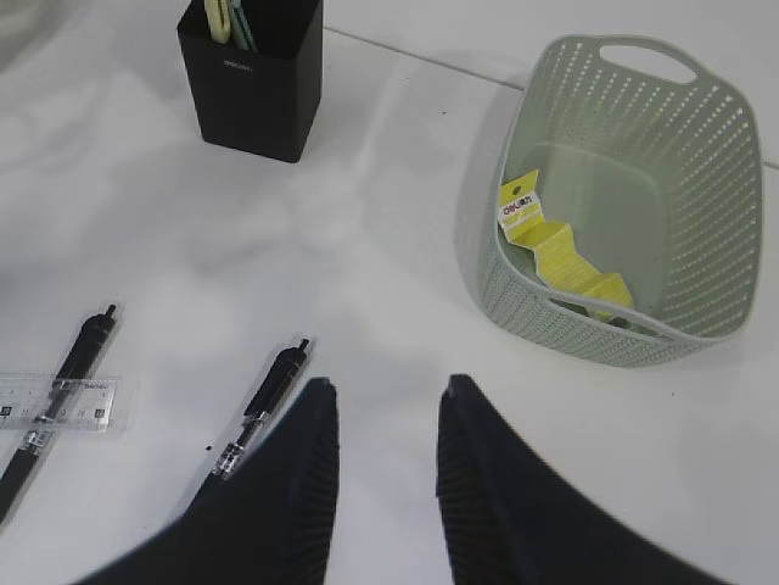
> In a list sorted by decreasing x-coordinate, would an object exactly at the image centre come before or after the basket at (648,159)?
after
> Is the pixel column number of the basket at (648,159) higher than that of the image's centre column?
yes
